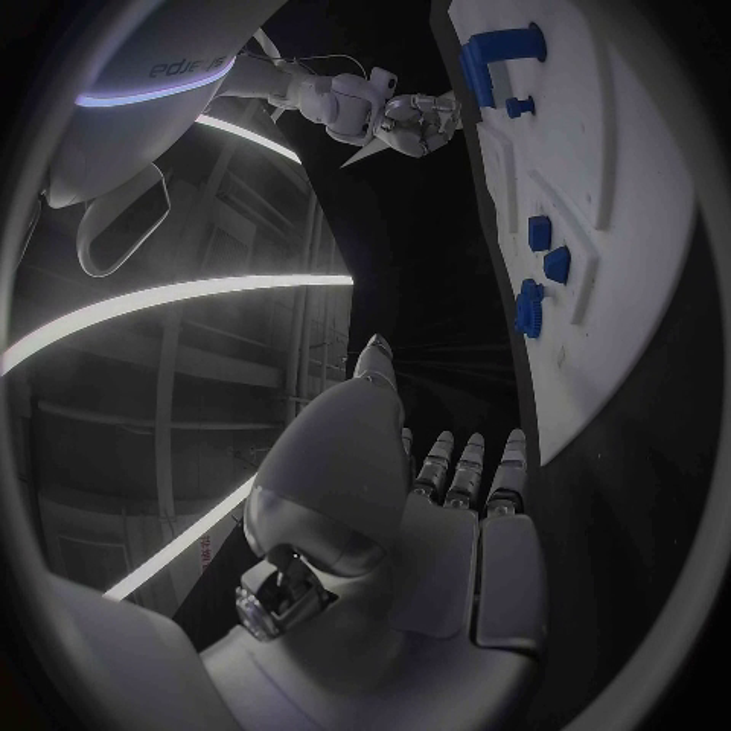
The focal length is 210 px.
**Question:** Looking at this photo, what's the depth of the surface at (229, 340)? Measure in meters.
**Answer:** Its depth is about 1.92 m.

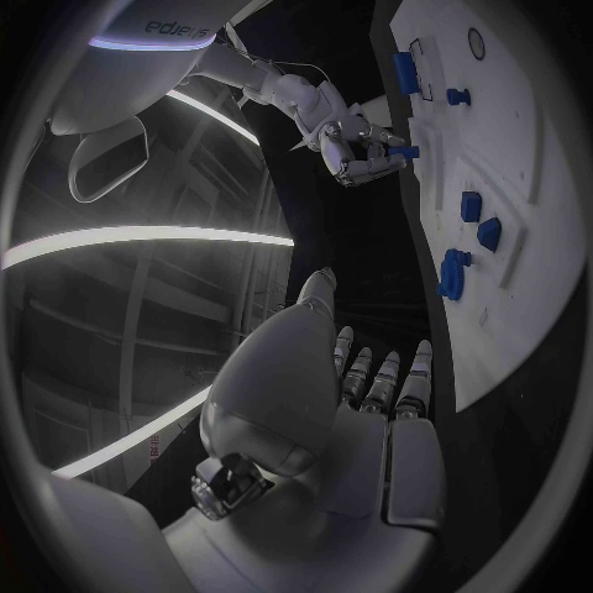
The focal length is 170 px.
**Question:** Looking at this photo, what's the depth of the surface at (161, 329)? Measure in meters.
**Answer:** Its depth is about 1.71 m.

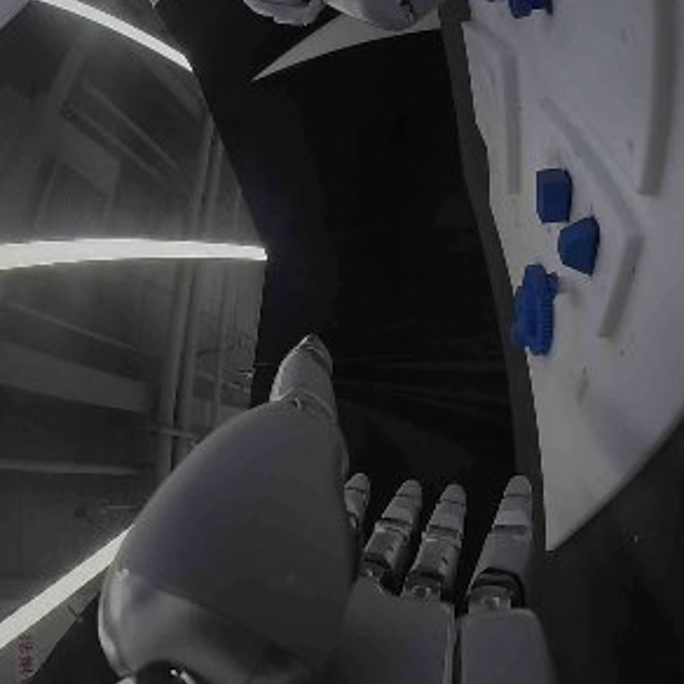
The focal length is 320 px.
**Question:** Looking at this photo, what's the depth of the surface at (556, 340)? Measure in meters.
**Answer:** Its depth is about 0.19 m.

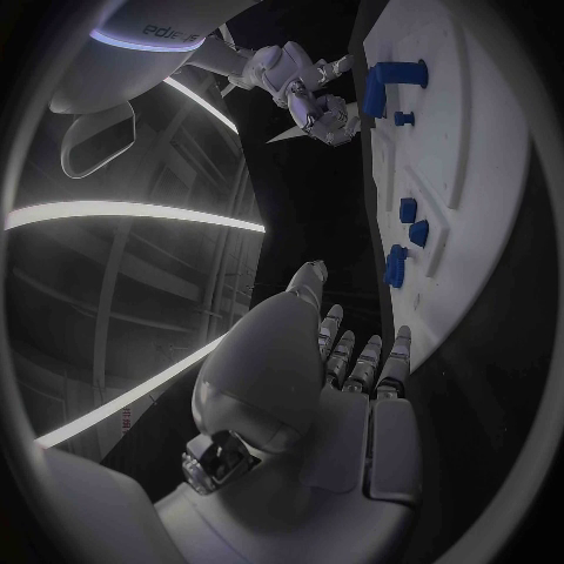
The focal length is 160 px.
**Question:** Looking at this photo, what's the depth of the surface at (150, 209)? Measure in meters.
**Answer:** Its depth is about 1.01 m.

